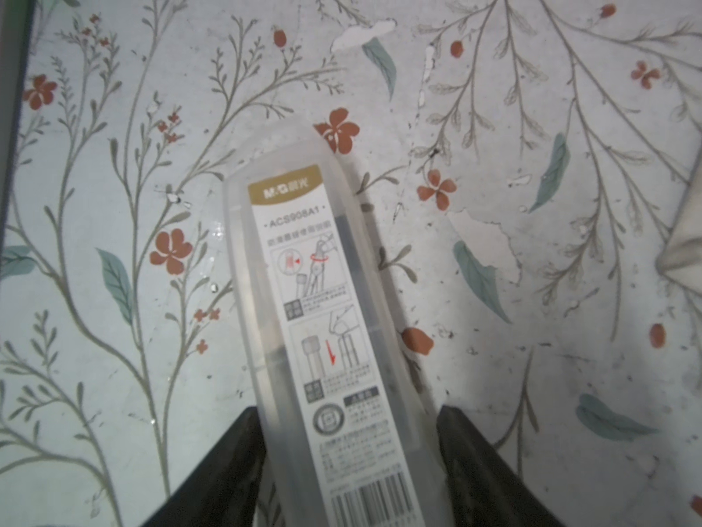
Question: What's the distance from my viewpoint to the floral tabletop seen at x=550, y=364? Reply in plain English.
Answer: About 10.2 cm.

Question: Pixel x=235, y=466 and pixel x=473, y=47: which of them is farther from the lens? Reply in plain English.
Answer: Probably pixel x=473, y=47.

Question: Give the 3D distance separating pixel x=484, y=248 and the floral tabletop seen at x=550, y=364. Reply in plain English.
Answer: Looks like 4.3 cm.

